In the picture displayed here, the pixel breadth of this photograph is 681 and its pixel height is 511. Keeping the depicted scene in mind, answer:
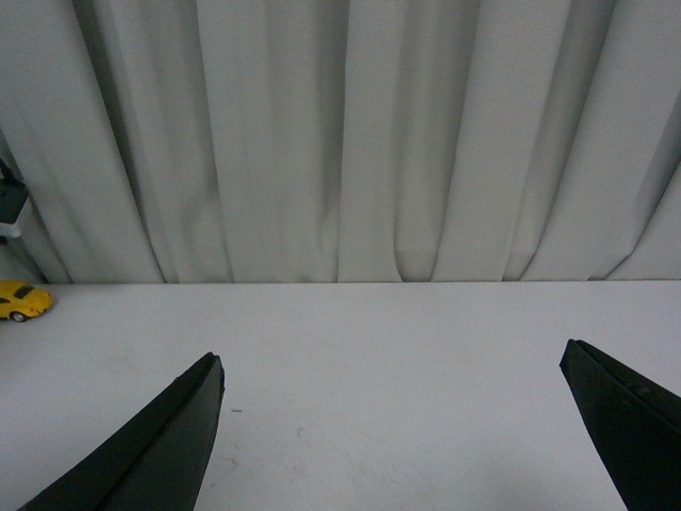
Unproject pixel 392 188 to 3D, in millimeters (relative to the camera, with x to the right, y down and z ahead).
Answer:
(58, -81, 479)

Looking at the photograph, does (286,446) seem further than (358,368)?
No

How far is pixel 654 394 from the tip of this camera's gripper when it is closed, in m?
0.055

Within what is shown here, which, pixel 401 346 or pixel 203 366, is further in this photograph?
pixel 401 346

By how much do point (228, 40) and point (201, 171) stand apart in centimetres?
14.9

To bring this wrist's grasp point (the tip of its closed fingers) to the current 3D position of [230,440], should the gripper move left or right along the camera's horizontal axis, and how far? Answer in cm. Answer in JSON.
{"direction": "left", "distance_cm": 10.5}

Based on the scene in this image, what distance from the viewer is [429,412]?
0.398m

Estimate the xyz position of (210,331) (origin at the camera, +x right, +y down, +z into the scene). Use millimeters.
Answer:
(-154, 84, 499)

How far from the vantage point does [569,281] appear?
581 millimetres

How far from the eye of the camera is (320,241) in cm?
53.4

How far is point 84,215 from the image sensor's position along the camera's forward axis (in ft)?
1.649

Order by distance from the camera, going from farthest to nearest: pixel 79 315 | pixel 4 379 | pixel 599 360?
pixel 79 315, pixel 4 379, pixel 599 360

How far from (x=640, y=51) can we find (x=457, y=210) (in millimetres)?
222

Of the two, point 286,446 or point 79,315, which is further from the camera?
point 79,315

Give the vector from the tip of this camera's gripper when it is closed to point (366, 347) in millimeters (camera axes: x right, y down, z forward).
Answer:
(21, 75, 376)

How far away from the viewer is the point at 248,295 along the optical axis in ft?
1.828

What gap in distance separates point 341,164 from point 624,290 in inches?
16.47

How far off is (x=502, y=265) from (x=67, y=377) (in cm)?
52.1

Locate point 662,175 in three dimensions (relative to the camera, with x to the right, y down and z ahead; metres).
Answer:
(0.373, -0.099, 0.487)

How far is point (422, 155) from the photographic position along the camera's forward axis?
465mm

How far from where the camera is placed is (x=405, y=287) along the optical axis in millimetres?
572

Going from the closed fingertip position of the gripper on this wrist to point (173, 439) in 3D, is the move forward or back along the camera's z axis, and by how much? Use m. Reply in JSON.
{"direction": "back", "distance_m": 0.021}

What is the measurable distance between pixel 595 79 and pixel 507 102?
90 mm

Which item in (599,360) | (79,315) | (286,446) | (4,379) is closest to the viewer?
(599,360)

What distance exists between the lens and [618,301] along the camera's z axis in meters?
0.546

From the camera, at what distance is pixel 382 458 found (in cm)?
35.7

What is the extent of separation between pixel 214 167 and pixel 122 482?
0.451 m
